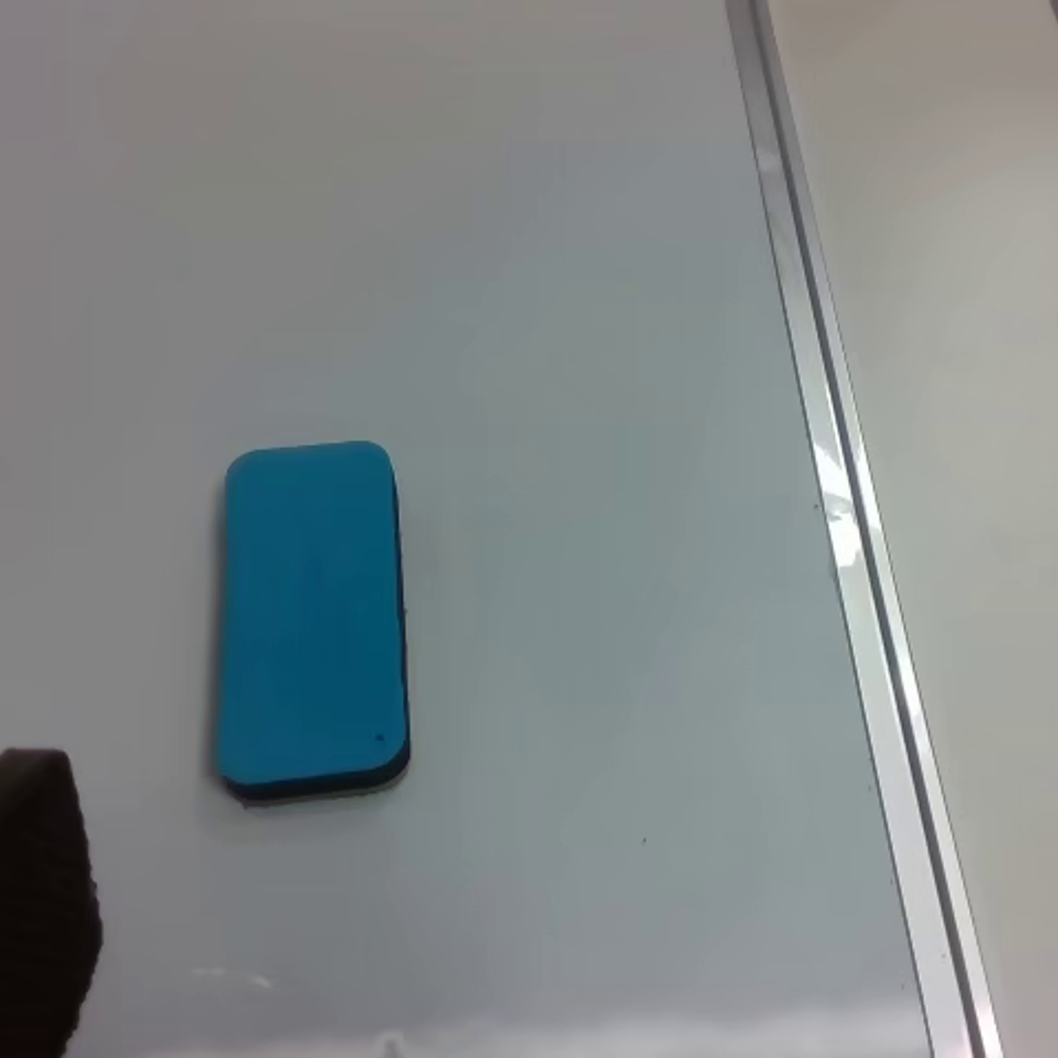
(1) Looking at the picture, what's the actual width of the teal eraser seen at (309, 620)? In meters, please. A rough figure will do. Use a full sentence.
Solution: Side to side, the width of the teal eraser seen at (309, 620) is about 0.05 m.
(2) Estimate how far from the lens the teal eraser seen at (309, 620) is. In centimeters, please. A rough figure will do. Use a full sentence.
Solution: Measured from the camera, the teal eraser seen at (309, 620) is 38 cm away.
